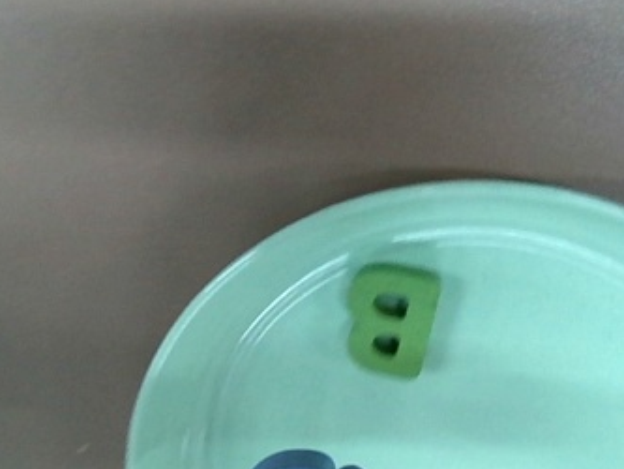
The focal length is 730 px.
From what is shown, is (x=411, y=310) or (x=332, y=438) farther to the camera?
(x=332, y=438)

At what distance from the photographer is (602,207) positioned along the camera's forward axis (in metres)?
0.17

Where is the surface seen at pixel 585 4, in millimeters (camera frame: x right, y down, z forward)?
(69, -58, 180)

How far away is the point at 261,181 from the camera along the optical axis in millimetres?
209

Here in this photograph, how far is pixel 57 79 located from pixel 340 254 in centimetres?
9.6

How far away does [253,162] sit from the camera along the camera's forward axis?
208 mm

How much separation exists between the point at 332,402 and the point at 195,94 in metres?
0.10

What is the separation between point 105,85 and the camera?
0.21 m

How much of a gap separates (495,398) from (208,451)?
0.294ft

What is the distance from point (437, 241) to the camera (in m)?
0.20

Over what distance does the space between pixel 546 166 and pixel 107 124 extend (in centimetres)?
12.4

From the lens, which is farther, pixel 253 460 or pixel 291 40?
pixel 253 460

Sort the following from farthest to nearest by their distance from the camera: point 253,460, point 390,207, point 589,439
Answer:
point 253,460 → point 589,439 → point 390,207

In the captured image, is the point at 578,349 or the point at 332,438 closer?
the point at 578,349

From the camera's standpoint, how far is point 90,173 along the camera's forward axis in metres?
0.22

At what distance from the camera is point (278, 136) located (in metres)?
0.20

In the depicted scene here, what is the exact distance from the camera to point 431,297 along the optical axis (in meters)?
0.20

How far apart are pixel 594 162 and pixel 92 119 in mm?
141

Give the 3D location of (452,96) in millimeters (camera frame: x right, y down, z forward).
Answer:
(38, -36, 193)

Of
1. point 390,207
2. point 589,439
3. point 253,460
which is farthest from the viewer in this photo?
point 253,460

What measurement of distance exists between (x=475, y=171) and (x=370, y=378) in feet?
0.22

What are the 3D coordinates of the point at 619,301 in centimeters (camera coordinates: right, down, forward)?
(8.4, 1.8, 19.2)

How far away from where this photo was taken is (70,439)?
0.25m
